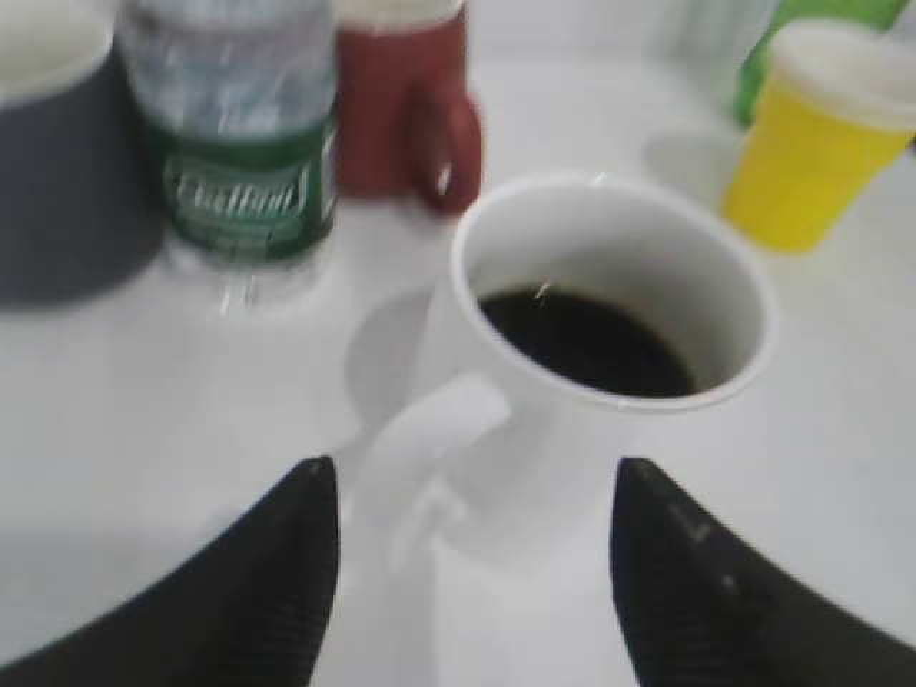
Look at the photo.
* **the black mug at <80, 203> ahead of fingertips along the approach axis:** 11 cm
* **three-part gripper move to the handle at <444, 125>:** left by 1 cm, up by 5 cm and forward by 17 cm
* **gripper tip distance to the white cup at <504, 451>:** 5 cm
* **gripper line-up move for the black mug at <80, 203>:** left by 12 cm and up by 3 cm
